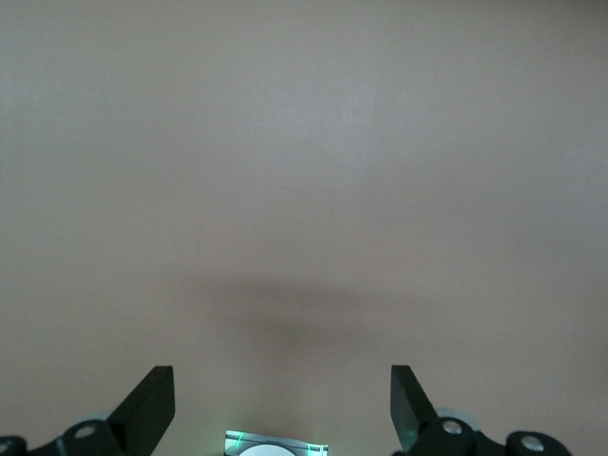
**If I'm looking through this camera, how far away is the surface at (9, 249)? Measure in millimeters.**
667 mm

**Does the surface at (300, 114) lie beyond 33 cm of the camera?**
yes

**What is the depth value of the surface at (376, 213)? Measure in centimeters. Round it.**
63 cm

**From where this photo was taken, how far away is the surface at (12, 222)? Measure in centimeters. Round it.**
66 cm

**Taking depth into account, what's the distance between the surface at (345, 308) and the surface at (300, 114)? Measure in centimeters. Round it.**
34 cm

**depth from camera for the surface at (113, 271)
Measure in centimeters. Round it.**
66 cm

